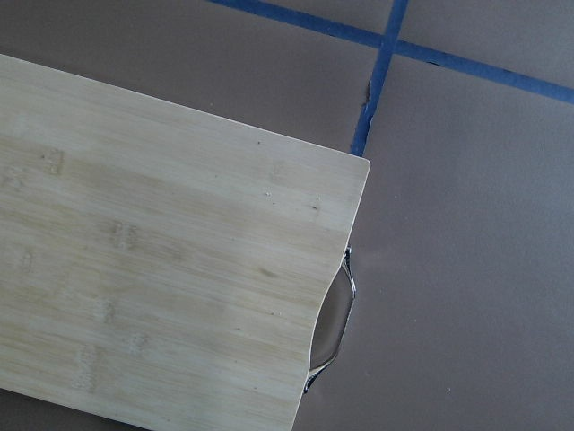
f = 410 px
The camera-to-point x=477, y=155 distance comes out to 31.2 cm.
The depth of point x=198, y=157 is 30.3 cm.
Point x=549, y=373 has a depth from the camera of 32.5 cm.
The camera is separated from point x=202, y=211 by 30.5 cm.
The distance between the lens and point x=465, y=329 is 32.2 cm.
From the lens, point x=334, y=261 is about 30.7 cm away.
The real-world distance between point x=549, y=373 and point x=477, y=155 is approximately 18.1 cm.
